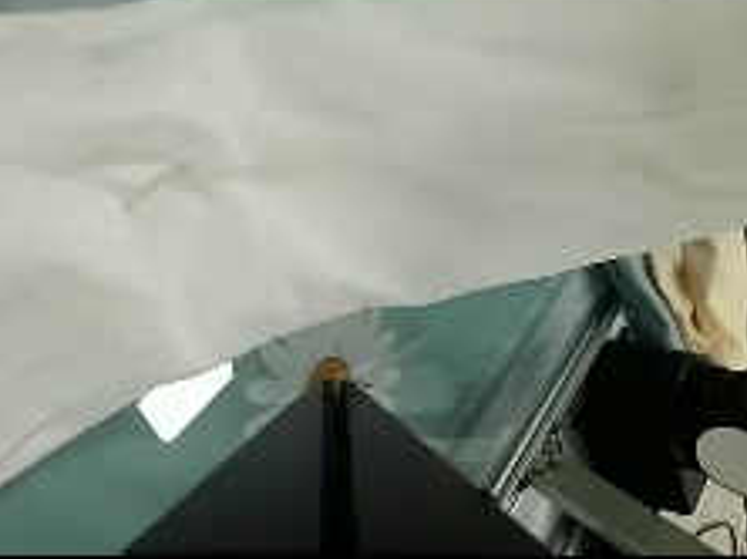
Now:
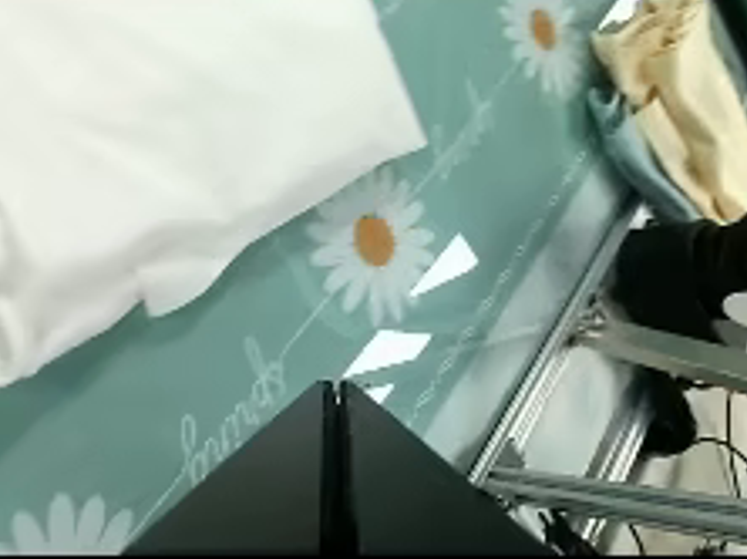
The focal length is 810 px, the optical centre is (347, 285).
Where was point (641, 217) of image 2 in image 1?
[616, 325]
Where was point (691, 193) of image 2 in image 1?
[674, 302]
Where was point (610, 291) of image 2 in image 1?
[573, 418]
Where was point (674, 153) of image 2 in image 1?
[668, 260]
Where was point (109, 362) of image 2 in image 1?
out of view
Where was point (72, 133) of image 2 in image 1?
out of view
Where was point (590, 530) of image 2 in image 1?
out of view
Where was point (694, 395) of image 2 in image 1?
hidden
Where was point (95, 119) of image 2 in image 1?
out of view
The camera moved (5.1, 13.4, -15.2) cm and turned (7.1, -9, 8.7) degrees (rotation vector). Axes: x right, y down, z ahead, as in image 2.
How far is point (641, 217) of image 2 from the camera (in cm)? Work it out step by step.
Match in image 1: (616, 325)
Lens distortion: small
Without the rotation = (616, 325) rotated by (-7.1, 9, -8.7) degrees = (781, 378)
Shift in y = 378 - 217 = 161 px
Pixels from centre = 378 - 285 = 93 px
Depth = (focal length × move down - pixels from centre × move ahead) / shift = (810 × 13.4 - 93 × (-15.2)) / 161 = (10854 - (-1413.6)) / 161 = 12267.6 / 161 = 76.2 cm
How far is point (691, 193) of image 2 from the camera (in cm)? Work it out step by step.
Match in image 1: (674, 302)
Lens distortion: small
Without the rotation = (674, 302) rotated by (-7.1, 9, -8.7) degrees = (843, 344)
Shift in x = 843 - 691 = 152 px
Pixels from centre = 843 - 347 = 496 px
Depth = (focal length × move right - pixels from centre × move ahead) / shift = (810 × 5.1 - 496 × (-15.2)) / 152 = (4131 - (-7539.2)) / 152 = 11670.2 / 152 = 76.8 cm
